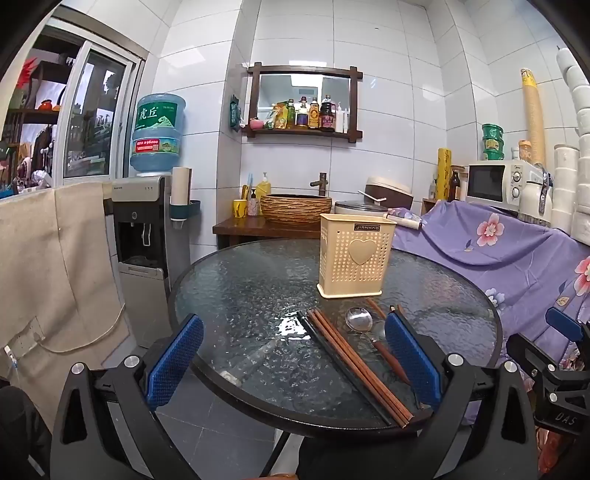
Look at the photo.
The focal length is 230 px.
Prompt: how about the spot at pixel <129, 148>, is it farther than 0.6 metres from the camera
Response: Yes

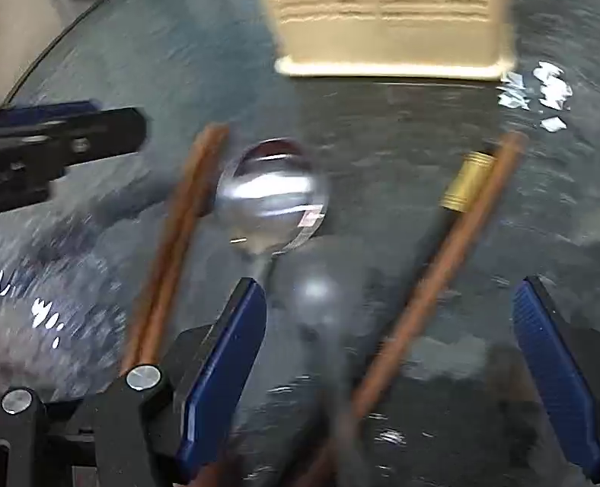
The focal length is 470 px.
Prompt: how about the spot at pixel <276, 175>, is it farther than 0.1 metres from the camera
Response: Yes

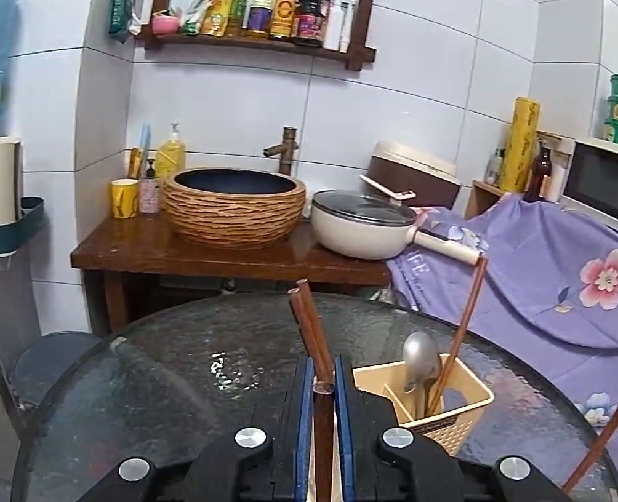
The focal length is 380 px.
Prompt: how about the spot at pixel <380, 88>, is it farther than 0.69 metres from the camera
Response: Yes

